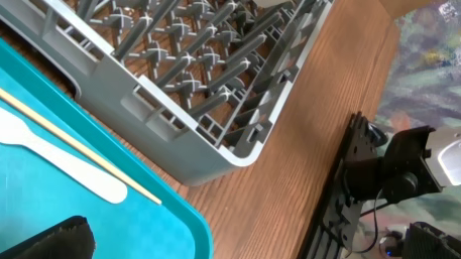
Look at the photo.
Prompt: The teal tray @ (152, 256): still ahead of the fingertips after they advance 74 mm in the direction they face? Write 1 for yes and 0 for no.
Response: 1

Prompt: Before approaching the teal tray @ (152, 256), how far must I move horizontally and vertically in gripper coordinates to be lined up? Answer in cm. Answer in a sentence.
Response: To line the gripper up with the teal tray @ (152, 256) in its own frame, it should move 9.9 cm to the left and 20.4 cm down.

